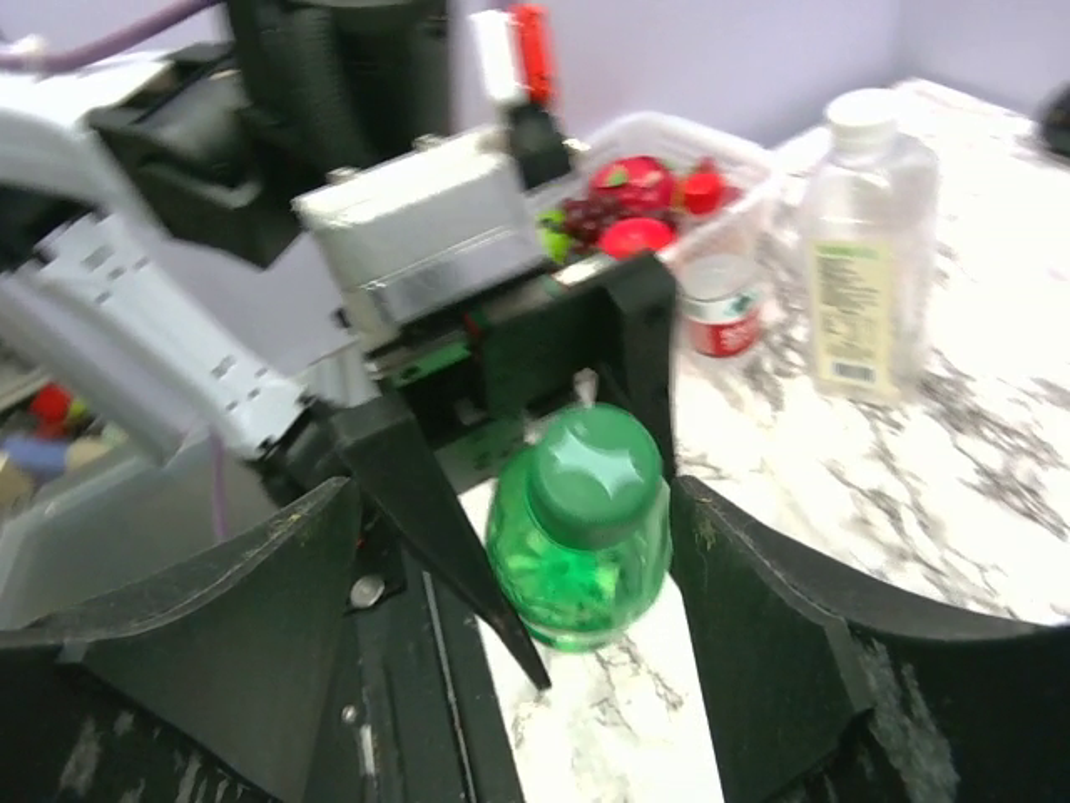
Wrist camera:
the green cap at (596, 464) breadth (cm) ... 2.8
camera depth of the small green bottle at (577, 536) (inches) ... 5.9
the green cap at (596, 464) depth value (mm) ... 142
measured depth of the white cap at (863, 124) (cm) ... 37.5
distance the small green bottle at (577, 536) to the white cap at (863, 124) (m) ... 0.344
